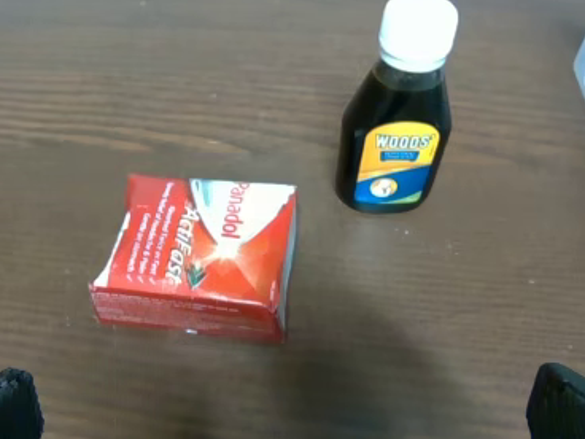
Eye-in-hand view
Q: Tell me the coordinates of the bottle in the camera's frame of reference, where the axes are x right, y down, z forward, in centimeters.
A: (5.7, -4.0, 23.5)
